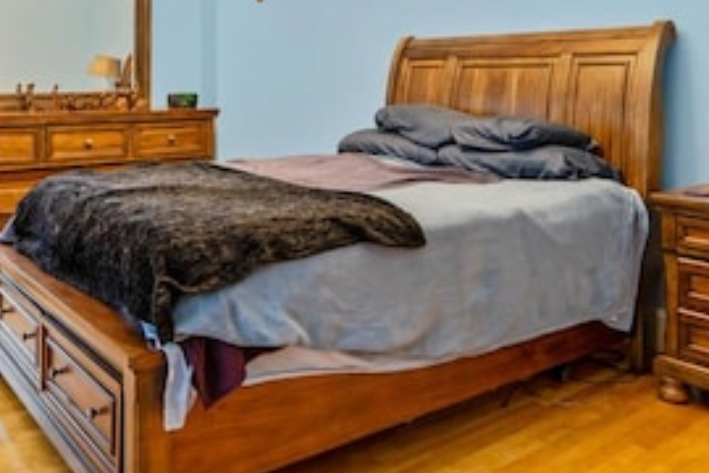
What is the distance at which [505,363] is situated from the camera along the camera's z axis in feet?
9.29

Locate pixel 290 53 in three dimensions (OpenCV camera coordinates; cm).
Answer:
(-46, -130, 529)

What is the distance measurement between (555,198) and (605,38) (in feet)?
3.44

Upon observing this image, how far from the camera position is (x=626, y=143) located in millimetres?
3344

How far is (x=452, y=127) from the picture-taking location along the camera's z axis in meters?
3.54

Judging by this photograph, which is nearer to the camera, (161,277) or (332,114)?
(161,277)

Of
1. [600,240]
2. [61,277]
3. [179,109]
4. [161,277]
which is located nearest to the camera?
[161,277]

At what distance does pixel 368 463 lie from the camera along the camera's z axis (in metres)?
2.51

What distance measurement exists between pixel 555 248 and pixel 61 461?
5.90 ft

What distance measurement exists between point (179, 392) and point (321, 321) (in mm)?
425

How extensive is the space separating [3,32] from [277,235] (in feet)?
10.2

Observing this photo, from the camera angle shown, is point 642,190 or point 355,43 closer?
point 642,190

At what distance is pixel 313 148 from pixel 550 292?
2801 millimetres

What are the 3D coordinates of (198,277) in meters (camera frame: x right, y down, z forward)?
(-0.38, 0.09, 1.85)

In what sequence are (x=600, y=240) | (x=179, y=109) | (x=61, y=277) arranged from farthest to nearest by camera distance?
(x=179, y=109) → (x=600, y=240) → (x=61, y=277)

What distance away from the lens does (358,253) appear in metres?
2.18

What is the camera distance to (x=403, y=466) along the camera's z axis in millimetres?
2500

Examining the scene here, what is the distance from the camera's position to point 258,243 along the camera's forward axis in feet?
6.47

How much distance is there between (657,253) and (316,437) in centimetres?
187

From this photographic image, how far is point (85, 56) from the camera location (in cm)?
460

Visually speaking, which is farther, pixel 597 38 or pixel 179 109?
pixel 179 109

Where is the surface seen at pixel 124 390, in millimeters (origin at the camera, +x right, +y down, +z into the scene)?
(-567, 367, 1895)
